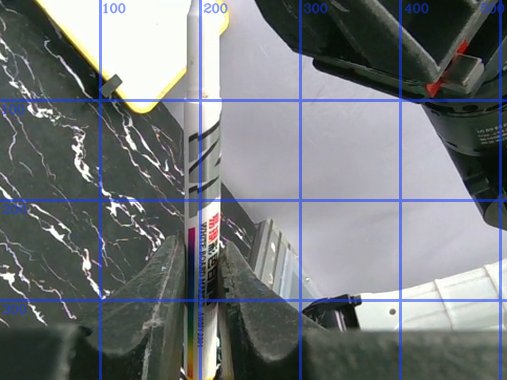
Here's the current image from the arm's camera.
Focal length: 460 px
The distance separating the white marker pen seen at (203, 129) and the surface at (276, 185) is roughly 26 inches.
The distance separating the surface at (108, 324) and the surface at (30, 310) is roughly 12 inches.
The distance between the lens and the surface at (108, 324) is 3 inches.
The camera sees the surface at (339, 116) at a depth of 27 inches.
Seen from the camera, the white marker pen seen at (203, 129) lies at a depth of 5 inches.
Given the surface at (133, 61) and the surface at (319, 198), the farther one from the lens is the surface at (319, 198).
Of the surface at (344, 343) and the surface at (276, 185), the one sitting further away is the surface at (276, 185).
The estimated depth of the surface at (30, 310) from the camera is 13 inches.
